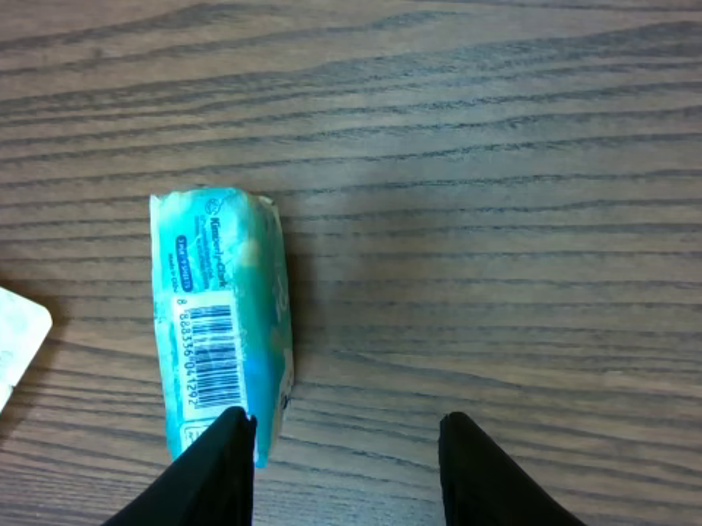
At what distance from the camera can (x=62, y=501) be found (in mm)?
186

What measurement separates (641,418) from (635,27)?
0.437 ft

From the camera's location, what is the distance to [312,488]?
0.577 feet

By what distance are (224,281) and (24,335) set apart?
0.097 metres

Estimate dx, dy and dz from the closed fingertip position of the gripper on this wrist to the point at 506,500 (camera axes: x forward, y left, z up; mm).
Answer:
(-34, -18, 4)

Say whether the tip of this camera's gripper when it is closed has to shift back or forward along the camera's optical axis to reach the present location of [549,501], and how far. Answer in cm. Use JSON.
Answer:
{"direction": "back", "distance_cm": 3.4}

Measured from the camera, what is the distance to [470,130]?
160mm

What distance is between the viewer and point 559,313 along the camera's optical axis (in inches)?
6.40

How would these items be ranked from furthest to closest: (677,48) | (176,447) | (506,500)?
(677,48), (176,447), (506,500)

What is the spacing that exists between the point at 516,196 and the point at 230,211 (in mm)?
97

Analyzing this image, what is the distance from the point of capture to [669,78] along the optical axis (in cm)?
15.3

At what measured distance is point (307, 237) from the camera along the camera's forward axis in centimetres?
16.8

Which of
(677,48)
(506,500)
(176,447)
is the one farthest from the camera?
(677,48)

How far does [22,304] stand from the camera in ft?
0.553

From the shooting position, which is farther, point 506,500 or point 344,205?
point 344,205

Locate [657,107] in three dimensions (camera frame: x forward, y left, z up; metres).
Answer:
(0.154, -0.102, 0.052)

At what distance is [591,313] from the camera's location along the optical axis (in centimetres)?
16.1

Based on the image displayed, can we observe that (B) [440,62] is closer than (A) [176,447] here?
No

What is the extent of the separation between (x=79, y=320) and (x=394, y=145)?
0.133 m

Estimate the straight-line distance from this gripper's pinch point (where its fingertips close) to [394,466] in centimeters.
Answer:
8.8

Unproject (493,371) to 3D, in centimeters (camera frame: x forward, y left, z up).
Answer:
(16.6, -5.0, -3.8)

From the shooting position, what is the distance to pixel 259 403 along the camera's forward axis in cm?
12.3

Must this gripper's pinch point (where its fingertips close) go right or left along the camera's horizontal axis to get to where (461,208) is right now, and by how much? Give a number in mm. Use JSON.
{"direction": "right", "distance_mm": 37}

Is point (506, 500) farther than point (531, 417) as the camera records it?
No

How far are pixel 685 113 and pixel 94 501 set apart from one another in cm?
25.6

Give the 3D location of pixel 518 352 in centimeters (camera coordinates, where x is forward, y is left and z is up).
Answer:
(16.5, -5.9, -3.1)
